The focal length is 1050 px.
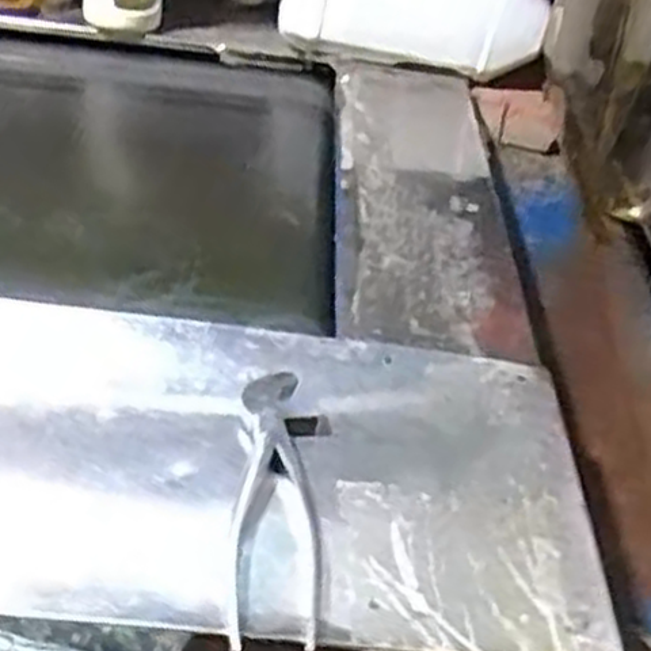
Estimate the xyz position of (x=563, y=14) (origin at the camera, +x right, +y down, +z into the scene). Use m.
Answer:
(0.238, -0.311, 1.047)

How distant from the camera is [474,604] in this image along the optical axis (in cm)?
51.2

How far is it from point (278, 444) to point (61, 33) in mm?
636

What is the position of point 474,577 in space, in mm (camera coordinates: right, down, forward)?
(74, 126, 527)

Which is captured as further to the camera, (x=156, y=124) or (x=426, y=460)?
(x=156, y=124)

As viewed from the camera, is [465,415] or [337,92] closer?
[465,415]

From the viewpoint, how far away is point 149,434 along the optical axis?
0.578 meters

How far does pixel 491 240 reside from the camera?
80.9 centimetres

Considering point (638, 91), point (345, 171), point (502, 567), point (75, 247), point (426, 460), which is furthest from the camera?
point (638, 91)

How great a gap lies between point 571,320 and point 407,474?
13.14 inches

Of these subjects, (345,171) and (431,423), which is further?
(345,171)

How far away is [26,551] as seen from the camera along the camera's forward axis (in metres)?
0.549

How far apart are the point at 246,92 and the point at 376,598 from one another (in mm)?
634

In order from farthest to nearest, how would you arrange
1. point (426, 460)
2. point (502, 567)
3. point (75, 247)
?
point (75, 247), point (426, 460), point (502, 567)

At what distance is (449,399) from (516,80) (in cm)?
53.6

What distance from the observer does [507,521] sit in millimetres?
563

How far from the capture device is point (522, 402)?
0.641 metres

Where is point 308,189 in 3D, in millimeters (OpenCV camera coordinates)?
(-14, -112, 862)

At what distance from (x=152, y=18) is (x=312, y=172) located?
267mm

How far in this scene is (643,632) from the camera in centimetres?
61.1

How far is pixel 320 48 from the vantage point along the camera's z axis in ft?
3.393

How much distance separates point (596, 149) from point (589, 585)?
658 millimetres

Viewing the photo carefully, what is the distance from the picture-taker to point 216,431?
1.923 ft
